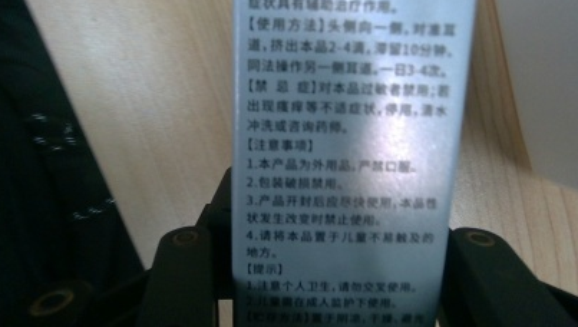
Q1. Does the spot at (445, 136) fall at a range of less than 3.7 cm from the camera? True or false?
A1. false

Q2. If I drew a straight line from the spot at (347, 136) to the spot at (330, 184), how long would it be, in centimeters? No need to be exact.
A2. 1 cm

Q3. I'm wondering how far the spot at (7, 191) is from the spot at (518, 208). Answer in centimeters. No need to be exact.
A3. 27 cm

Q4. Depth-wise, the spot at (7, 191) or the spot at (347, 136): which comes first?
A4. the spot at (347, 136)

Q5. What's the distance from my viewpoint to the spot at (215, 16), in centimeters? No need to be exact.
A5. 13 cm

Q6. The spot at (204, 175): less than 20 cm from camera? True or false?
A6. true

Q7. The spot at (330, 184) — depth, in centimeters? No need to be exact.
A7. 6 cm

Q8. Please tell me the depth of the spot at (518, 208) as seen from the camera. Answer in centimeters. No need to be exact.
A8. 14 cm

